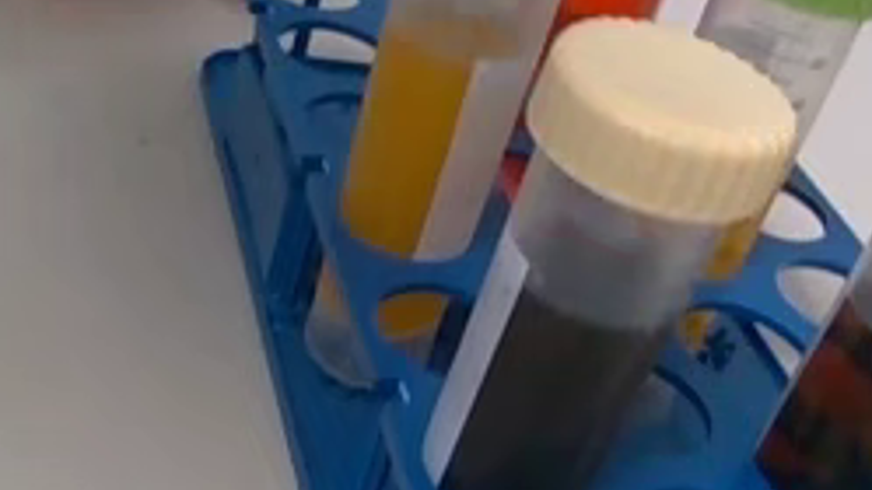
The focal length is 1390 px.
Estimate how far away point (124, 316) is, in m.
0.300
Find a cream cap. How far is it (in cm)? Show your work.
Pixel: (649, 117)
Endpoints: (539, 76), (785, 169)
Apparent span = √((785 - 539)² + (169 - 76)²) = 263 px
Real span ≈ 3.3 cm
Distance = focal length × real span / apparent span = 1390 × 3.3 / 263 = 17.4 cm
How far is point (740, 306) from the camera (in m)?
0.280
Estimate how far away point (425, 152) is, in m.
0.249
